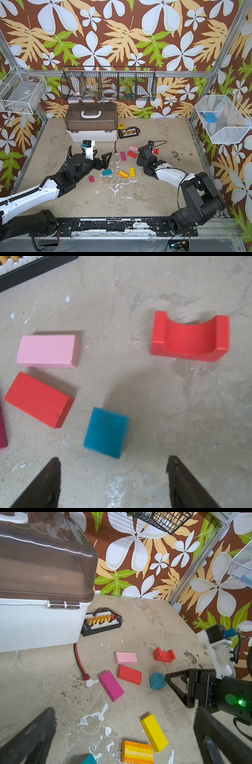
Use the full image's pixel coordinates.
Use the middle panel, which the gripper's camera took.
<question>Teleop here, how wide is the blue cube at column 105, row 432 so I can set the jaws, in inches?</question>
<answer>1.3 inches</answer>
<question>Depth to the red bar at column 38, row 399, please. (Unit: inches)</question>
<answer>6.4 inches</answer>
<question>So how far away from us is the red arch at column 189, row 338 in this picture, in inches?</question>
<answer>6.3 inches</answer>
